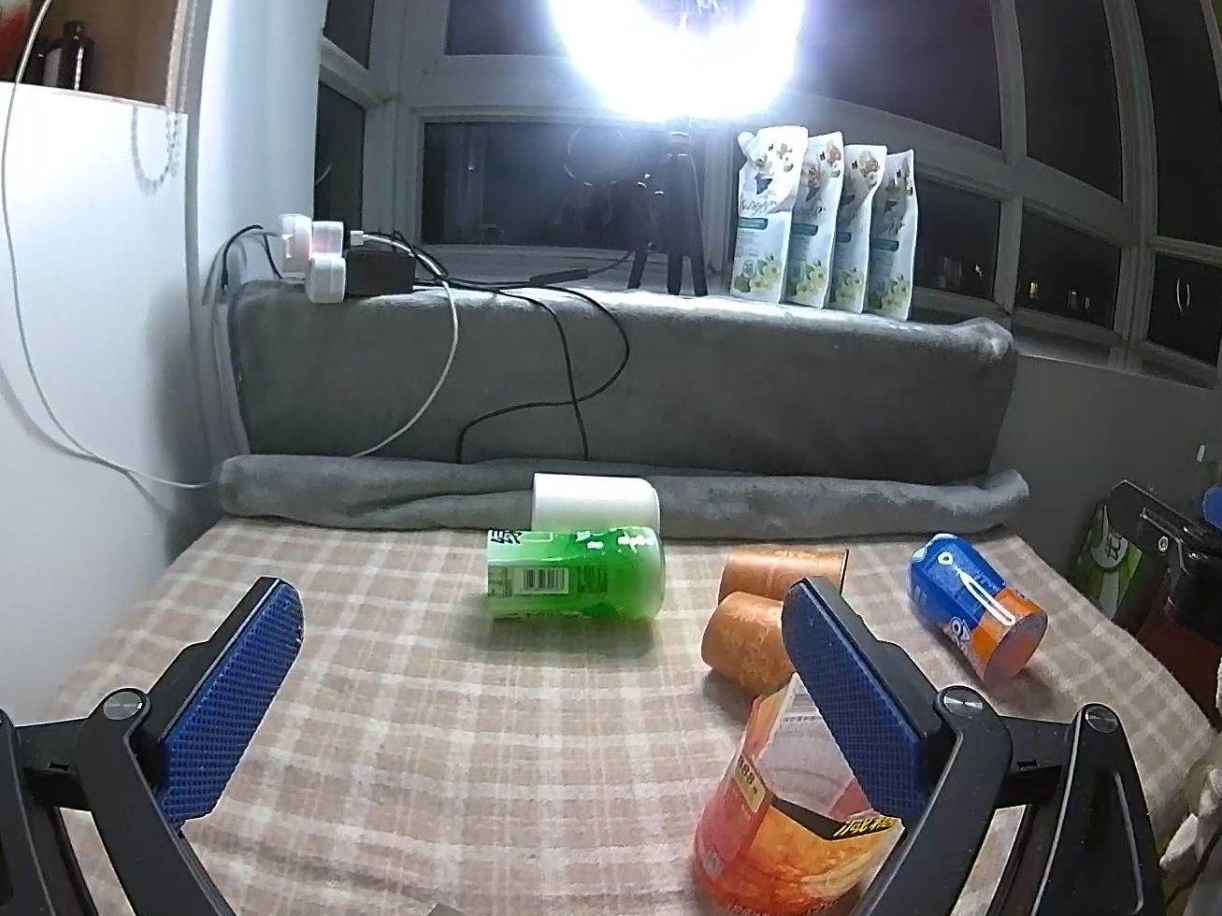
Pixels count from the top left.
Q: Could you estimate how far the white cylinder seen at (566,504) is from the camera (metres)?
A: 0.424
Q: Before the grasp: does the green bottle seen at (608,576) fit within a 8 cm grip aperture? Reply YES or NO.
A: YES
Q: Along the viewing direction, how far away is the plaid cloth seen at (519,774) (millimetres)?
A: 258
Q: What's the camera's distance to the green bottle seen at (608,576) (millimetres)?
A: 363
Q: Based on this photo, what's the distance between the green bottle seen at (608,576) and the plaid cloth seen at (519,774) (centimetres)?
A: 14.4
